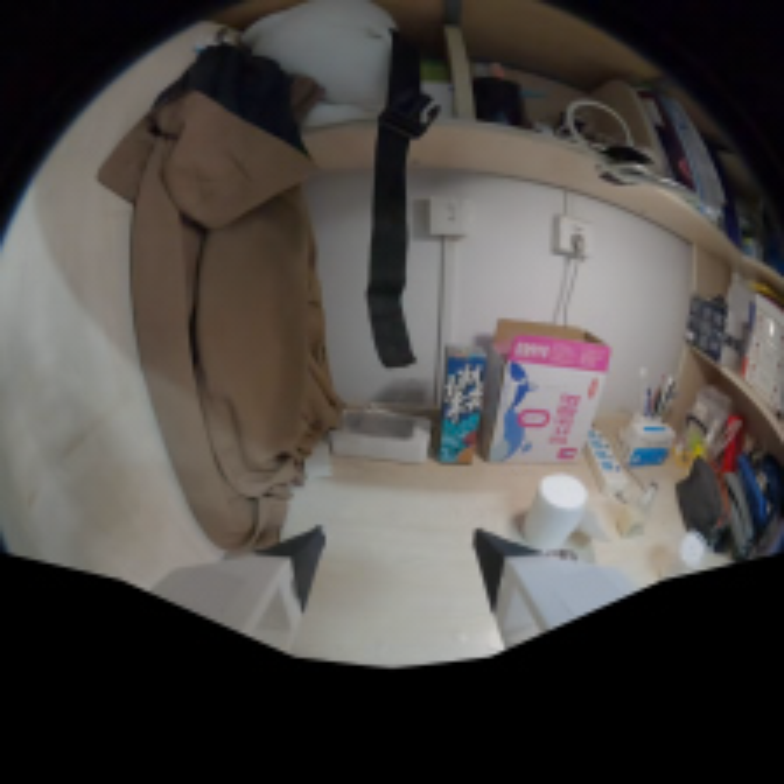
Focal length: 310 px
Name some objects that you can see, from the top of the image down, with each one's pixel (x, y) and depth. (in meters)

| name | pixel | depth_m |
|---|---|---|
| white power socket | [449, 218] | 0.537 |
| white power socket | [568, 232] | 0.511 |
| white cable | [446, 306] | 0.659 |
| brown coat | [229, 316] | 0.305 |
| black strap | [400, 358] | 0.347 |
| blue patterned box | [463, 365] | 0.518 |
| white rectangular box | [544, 383] | 0.519 |
| white rectangular box | [362, 432] | 0.625 |
| white cylindrical container | [558, 509] | 0.365 |

